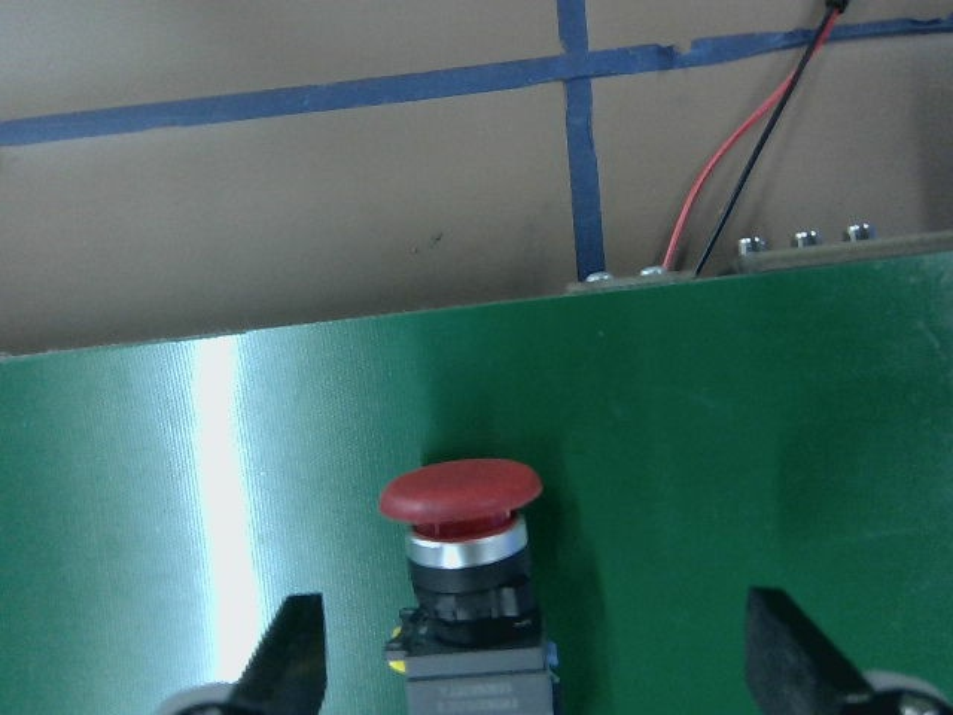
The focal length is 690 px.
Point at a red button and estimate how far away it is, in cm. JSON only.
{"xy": [465, 498], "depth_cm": 16.9}
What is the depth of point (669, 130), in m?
0.252
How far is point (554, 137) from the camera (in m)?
0.255
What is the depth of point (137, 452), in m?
0.196
